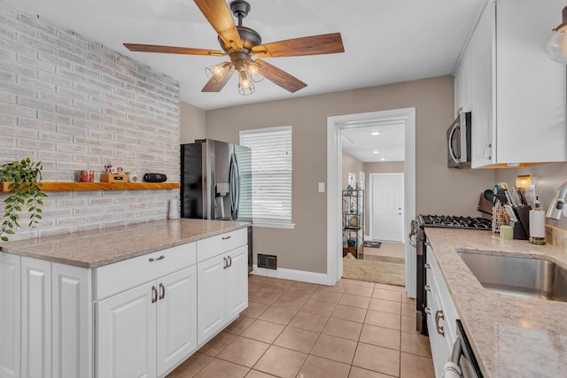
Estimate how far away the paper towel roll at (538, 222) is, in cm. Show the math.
Edge pixels: (537, 210), (537, 238)
Physical size ≈ 16.4 cm
Size in pixels = 238 − 210 = 28 px
Focal length ≈ 280 px
Depth = focal length × physical size / size in pixels = 280 × 16.4 / 28 = 164.0 cm
